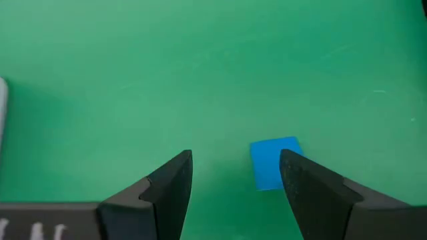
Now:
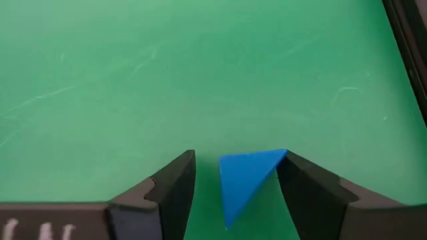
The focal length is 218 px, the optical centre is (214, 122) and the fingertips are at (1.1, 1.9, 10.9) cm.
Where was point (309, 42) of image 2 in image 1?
[346, 46]
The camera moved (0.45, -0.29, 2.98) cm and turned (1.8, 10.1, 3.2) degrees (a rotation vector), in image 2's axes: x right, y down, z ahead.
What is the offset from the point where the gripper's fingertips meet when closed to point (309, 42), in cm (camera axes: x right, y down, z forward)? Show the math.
In image 1: (346, 46)
Lens distortion: small, but the parallax is too slight for a reliable depth
Estimated depth: about 13.7 cm
Right of the camera = (x - centre x) * depth / focal length = (309 - 214) * 13.7 / 218 = 6.0 cm
Down from the camera = (y - centre y) * depth / focal length = (42 - 122) * 13.7 / 218 = -5.0 cm
Offset = (right, down, depth) - fingertips = (6.0, -5.0, 13.7) - (1.1, 1.9, 10.9) = (4.9, -6.9, 2.8) cm
Would closing now pinch that exact spot? no
